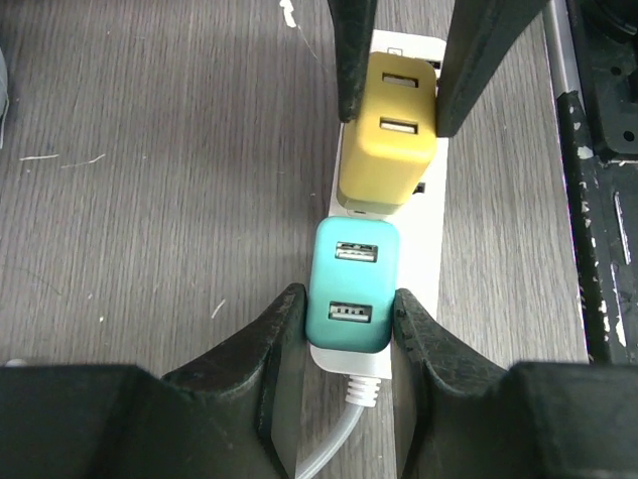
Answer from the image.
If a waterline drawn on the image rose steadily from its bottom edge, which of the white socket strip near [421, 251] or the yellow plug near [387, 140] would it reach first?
the white socket strip
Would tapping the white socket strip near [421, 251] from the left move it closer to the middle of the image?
no
